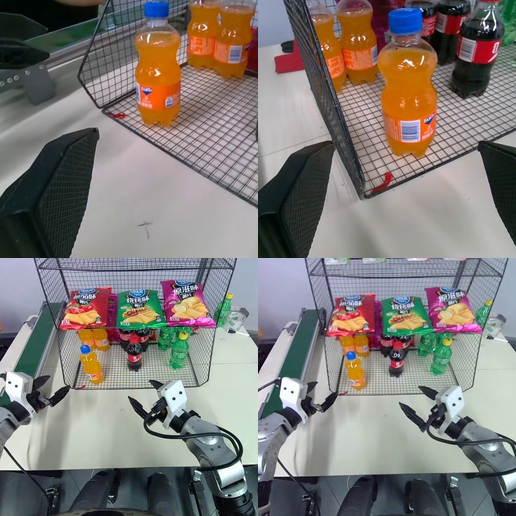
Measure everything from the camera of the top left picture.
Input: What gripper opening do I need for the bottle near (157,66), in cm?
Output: Around 5.3 cm, I'd say.
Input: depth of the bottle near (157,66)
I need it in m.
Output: The camera is 0.314 m from the bottle near (157,66).
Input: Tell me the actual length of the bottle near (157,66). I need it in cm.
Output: I'd put the bottle near (157,66) at 15.5 cm.
